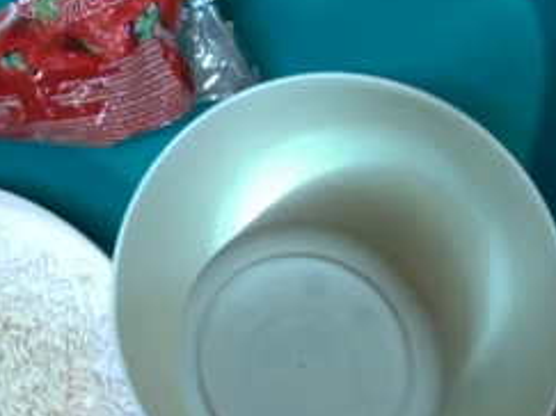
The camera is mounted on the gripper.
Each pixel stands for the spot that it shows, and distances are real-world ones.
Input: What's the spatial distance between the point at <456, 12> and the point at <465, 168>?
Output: 7 centimeters
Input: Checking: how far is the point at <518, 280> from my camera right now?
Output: 17 centimeters
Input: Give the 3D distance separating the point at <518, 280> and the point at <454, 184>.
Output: 3 centimeters
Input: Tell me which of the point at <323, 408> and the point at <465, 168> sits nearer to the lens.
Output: the point at <323, 408>
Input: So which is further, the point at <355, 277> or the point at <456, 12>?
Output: the point at <456, 12>
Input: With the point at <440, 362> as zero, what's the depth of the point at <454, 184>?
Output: 3 centimeters
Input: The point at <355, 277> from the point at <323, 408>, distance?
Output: 3 centimeters
